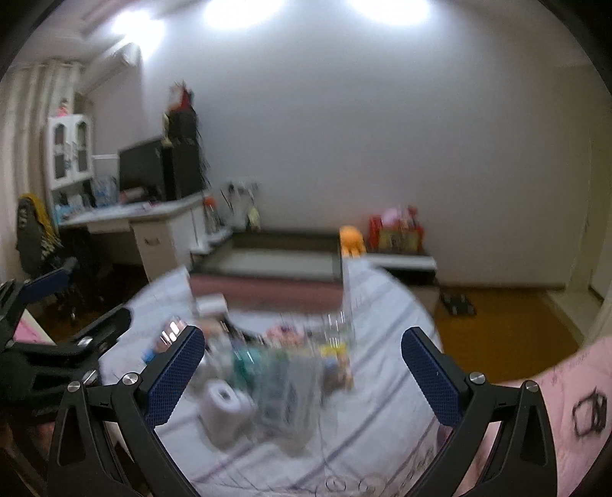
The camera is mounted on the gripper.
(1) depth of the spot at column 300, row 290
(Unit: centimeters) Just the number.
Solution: 38
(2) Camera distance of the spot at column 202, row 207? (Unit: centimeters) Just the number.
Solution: 144
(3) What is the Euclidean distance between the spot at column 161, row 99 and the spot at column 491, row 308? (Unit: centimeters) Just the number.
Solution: 306
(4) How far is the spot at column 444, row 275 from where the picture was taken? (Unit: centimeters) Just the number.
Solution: 161
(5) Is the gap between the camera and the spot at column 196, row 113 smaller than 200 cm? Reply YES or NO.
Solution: YES.
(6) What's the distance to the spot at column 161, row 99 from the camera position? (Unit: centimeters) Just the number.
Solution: 125
